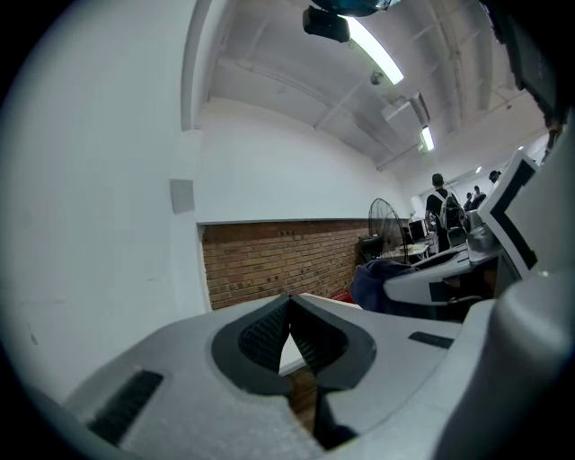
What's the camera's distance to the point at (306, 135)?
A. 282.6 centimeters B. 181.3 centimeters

B

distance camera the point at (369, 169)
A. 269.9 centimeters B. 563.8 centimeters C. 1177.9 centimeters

A

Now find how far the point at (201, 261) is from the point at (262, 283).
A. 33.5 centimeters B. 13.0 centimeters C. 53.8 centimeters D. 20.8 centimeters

C

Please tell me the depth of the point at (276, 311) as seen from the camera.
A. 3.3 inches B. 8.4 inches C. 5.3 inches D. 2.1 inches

A

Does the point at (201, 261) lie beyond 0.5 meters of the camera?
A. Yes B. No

A

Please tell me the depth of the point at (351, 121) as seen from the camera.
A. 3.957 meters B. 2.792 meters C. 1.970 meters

C

